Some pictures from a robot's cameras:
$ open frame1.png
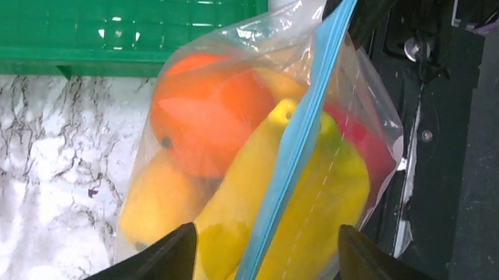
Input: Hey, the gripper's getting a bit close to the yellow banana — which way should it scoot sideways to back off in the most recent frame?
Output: left
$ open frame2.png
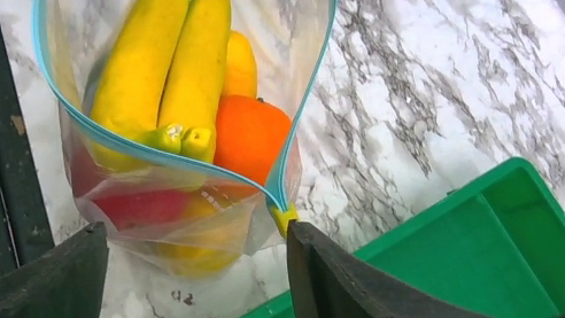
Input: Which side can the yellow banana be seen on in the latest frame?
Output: left
